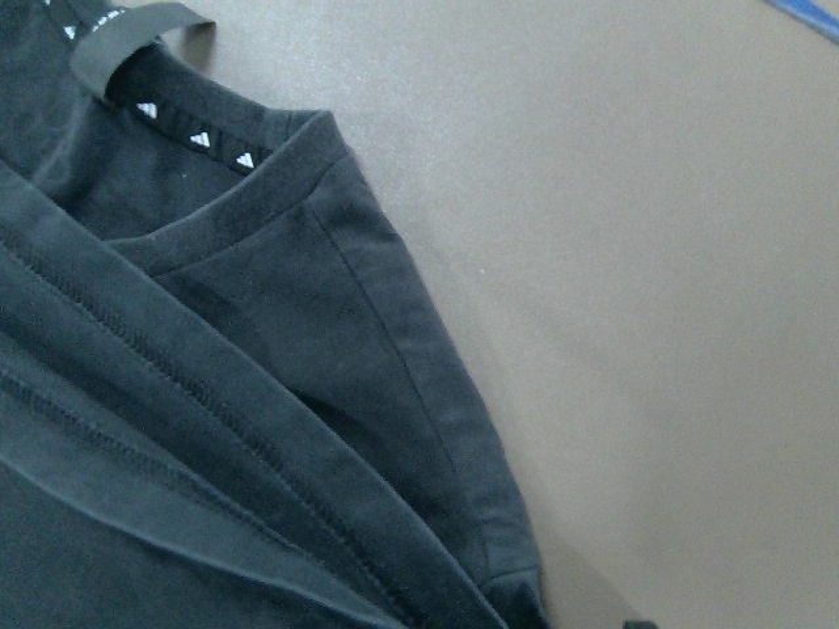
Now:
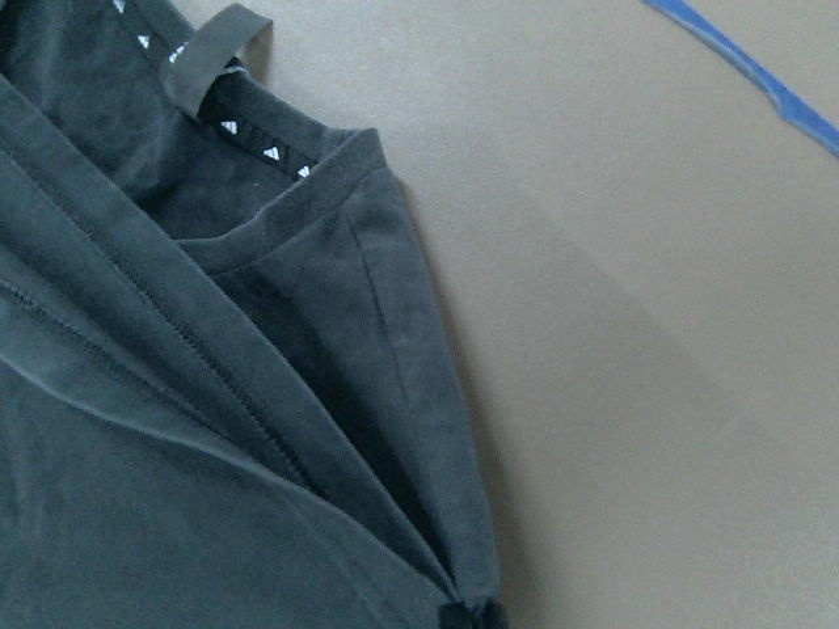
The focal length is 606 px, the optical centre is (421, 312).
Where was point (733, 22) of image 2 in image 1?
out of view
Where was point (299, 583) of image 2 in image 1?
out of view
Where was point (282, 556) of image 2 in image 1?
out of view
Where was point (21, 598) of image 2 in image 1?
out of view
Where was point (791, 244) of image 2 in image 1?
out of view
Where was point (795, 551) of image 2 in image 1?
out of view
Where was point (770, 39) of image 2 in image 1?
out of view
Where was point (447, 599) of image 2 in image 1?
out of view
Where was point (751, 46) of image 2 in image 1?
out of view
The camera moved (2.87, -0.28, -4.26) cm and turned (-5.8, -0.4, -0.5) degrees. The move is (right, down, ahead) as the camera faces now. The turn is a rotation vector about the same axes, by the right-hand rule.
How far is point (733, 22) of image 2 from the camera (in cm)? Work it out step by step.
Same point in image 1: out of view, so can't triangulate
Depth ≈ 21.6 cm
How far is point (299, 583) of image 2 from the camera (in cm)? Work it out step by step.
Same point in image 1: out of view, so can't triangulate
Depth ≈ 19.7 cm
